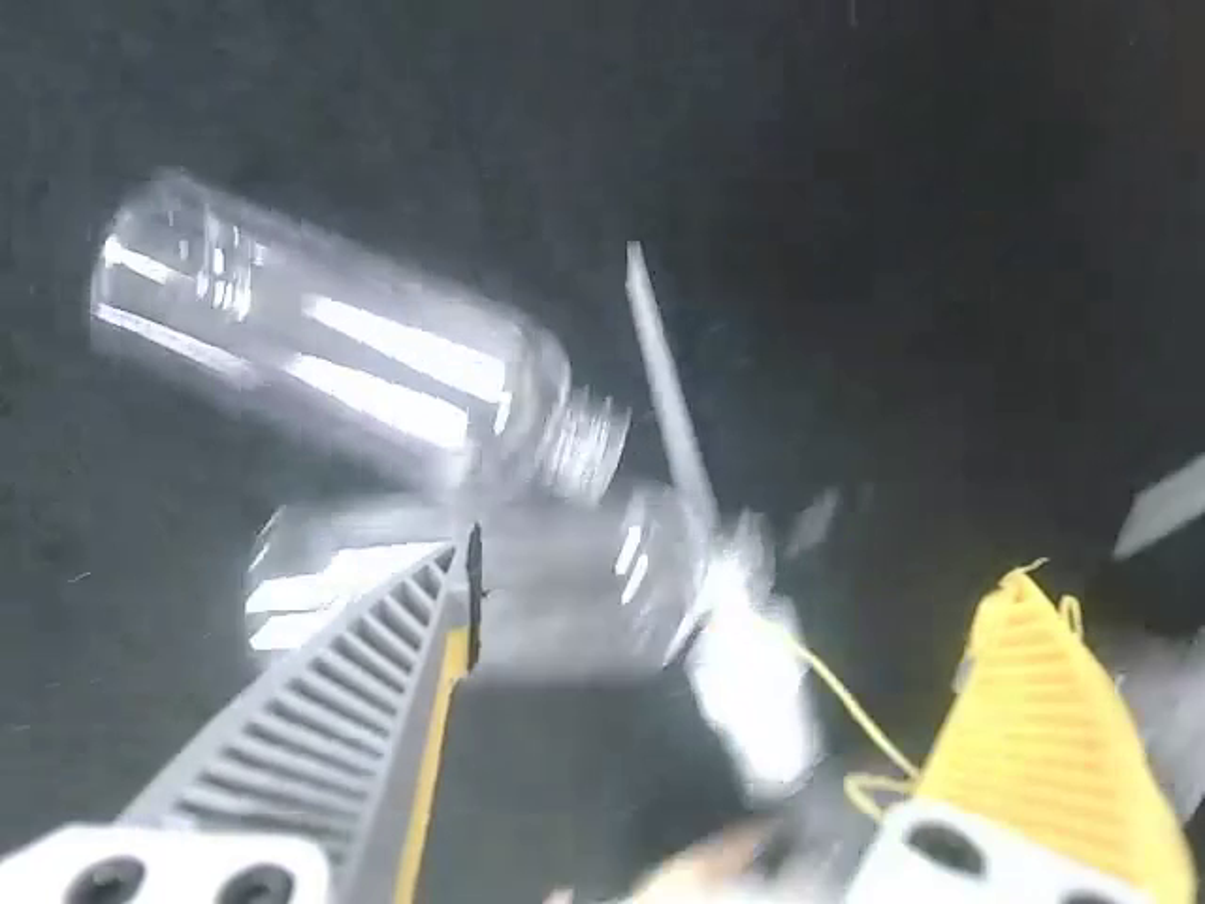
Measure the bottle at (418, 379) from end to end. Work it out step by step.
True span ~ 14.8 cm
Edges: (104, 241), (615, 466)
Span in the image = sqrt((615 - 104)**2 + (466 - 241)**2) = 558 px
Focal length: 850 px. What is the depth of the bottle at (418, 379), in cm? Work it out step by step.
Depth = focal length * true span / span in the image = 850 * 14.8 / 558 = 22.5 cm
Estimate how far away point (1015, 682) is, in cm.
10.2
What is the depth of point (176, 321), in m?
0.226
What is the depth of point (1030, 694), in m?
0.100
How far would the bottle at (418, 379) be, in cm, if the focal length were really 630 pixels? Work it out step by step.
Depth = focal length * true span / span in the image = 630 * 14.8 / 558 = 16.7 cm
